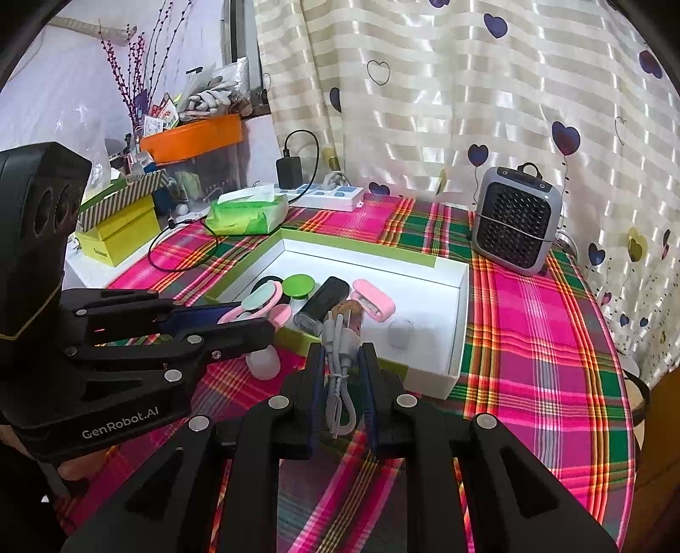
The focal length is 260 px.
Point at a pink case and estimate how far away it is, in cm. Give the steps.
Pixel: (376, 302)
Opposite edges: (352, 284), (390, 316)
Span in the image = √((390 − 352)² + (316 − 284)²) = 50 px
Actual span ≈ 4.8 cm
Distance from the camera = focal length × actual span ÷ span in the image = 260 × 4.8 ÷ 50 = 25.0 cm
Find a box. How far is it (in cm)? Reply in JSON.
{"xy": [128, 229], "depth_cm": 39.2}
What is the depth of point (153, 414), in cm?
6.6
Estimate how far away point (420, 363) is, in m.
0.209
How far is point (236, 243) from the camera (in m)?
0.396
